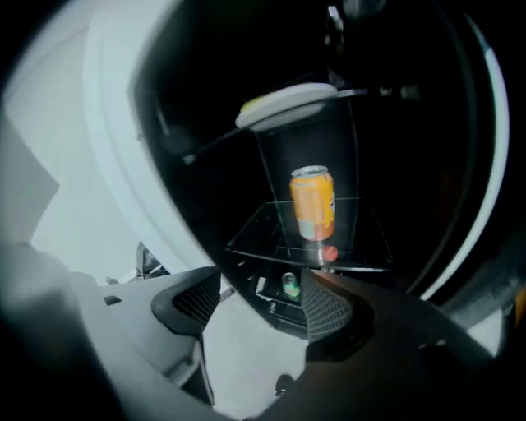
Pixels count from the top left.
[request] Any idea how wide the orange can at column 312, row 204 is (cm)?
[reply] About 6.4 centimetres
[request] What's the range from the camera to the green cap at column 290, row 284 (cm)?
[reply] About 44.4 centimetres
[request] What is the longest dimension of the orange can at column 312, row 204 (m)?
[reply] About 0.127 metres
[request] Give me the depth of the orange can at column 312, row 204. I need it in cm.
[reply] About 17.8 centimetres
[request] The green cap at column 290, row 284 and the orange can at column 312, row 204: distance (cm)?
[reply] About 40.9 centimetres
